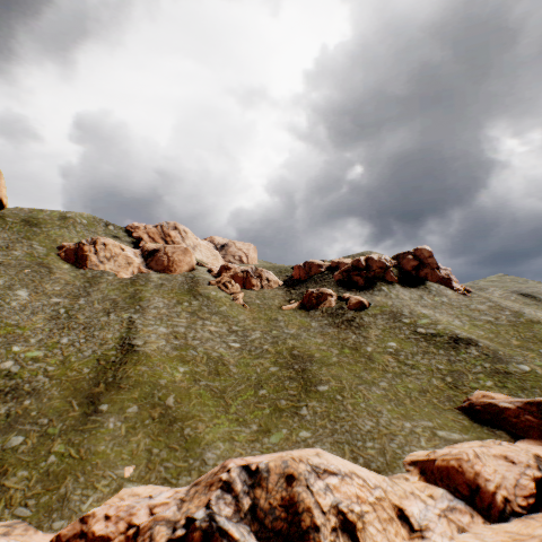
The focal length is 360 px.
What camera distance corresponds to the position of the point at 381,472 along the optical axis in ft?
85.2

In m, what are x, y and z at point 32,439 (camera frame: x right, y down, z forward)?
(-19.18, 13.68, 29.98)

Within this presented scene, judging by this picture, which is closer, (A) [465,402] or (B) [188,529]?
(B) [188,529]

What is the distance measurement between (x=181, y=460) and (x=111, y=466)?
5.03 m

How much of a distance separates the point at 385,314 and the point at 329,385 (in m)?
21.2

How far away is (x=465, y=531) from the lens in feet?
66.9

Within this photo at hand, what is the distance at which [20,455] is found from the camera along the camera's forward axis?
28405 millimetres

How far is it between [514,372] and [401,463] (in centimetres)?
2138

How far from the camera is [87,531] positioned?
18315 millimetres

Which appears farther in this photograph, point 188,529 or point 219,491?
point 219,491

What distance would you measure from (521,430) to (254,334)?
32.2 m

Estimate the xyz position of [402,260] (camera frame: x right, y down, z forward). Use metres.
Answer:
(26.35, -1.95, 71.00)

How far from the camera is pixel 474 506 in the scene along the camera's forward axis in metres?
21.8

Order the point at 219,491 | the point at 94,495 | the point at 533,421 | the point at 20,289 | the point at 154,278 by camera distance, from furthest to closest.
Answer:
the point at 154,278
the point at 20,289
the point at 533,421
the point at 94,495
the point at 219,491

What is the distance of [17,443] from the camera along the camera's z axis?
2972cm

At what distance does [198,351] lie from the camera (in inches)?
1760

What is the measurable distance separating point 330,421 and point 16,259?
6102 cm

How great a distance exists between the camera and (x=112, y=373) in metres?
38.7

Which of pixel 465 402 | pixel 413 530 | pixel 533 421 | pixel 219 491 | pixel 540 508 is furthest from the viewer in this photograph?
pixel 465 402

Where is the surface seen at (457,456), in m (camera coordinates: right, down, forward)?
(12.73, 12.68, 24.03)

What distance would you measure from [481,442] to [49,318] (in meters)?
51.8

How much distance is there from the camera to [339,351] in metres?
45.6

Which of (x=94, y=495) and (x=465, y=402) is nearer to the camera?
(x=94, y=495)
